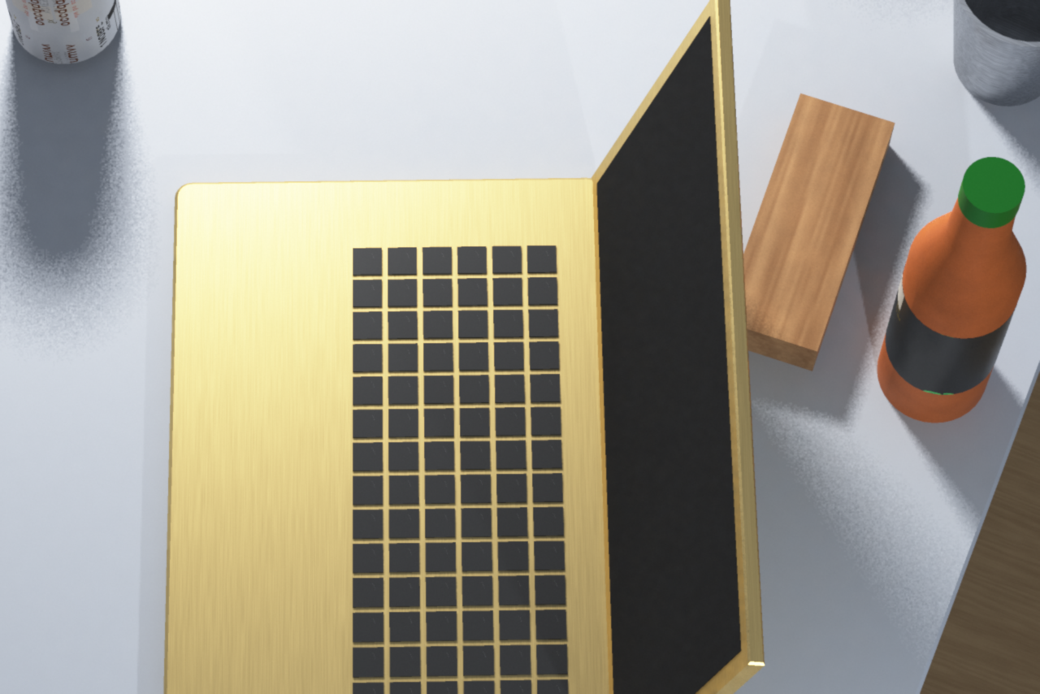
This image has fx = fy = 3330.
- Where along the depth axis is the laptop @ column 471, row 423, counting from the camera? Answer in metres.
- 1.77 m or so.
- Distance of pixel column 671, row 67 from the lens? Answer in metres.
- The camera is 1.71 m from pixel column 671, row 67.
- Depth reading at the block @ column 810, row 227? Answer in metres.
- The camera is 1.81 m from the block @ column 810, row 227.
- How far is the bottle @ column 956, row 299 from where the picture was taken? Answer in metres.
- I'd say 1.66 m.
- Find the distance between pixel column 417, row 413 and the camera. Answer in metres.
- That's 1.78 m.
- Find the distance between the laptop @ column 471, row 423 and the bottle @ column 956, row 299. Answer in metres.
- 0.28 m or so.
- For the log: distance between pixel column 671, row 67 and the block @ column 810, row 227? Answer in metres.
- That's roughly 0.15 m.
